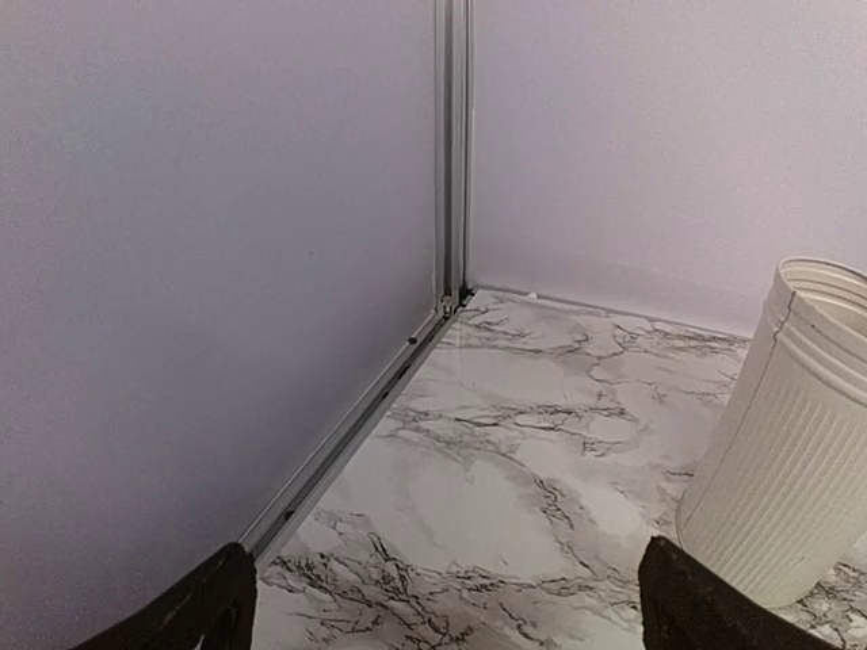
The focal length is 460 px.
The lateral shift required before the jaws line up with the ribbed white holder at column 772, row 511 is 14 centimeters right.
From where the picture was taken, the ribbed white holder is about 16 centimeters away.
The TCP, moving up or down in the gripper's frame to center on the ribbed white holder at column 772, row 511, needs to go 5 centimeters down.
